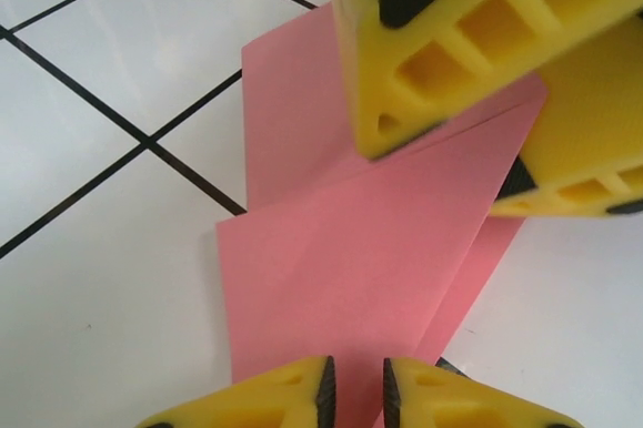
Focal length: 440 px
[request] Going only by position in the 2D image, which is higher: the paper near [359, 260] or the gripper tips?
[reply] The paper near [359, 260].
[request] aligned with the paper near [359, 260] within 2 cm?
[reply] Yes
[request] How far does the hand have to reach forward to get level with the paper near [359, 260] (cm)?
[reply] 3.2 cm.
